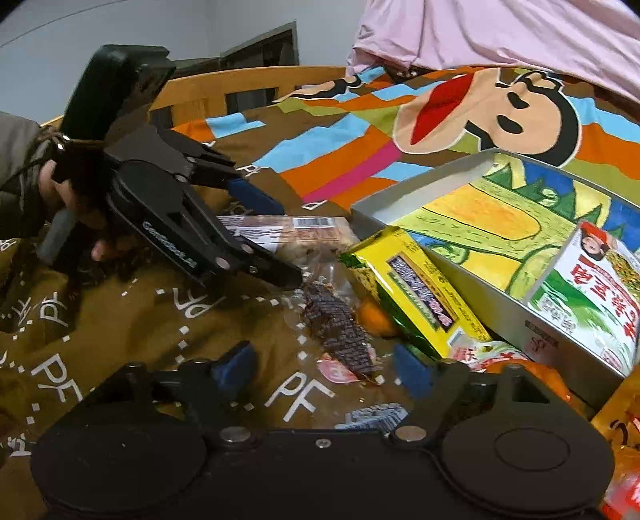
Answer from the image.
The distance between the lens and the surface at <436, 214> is 281mm.
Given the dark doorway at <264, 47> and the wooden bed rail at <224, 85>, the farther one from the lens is the dark doorway.
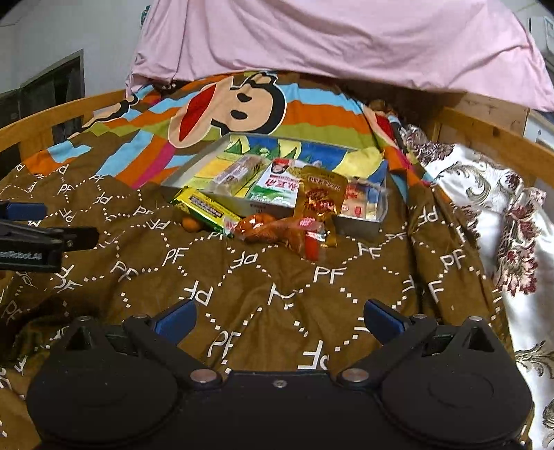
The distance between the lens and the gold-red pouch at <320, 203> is 308mm.
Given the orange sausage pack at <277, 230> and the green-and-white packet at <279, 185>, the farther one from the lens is the green-and-white packet.
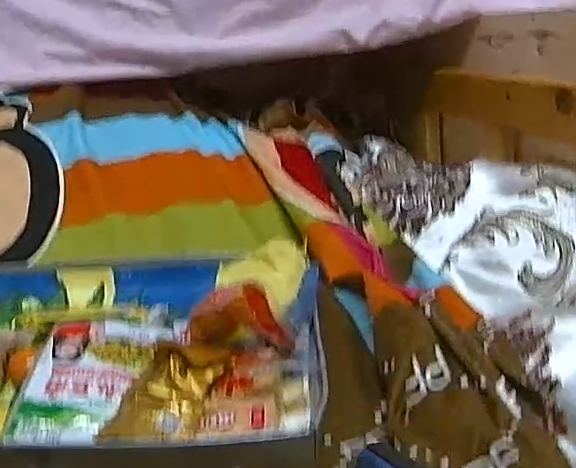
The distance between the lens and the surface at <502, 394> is 339mm.
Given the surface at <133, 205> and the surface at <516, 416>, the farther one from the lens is the surface at <133, 205>.
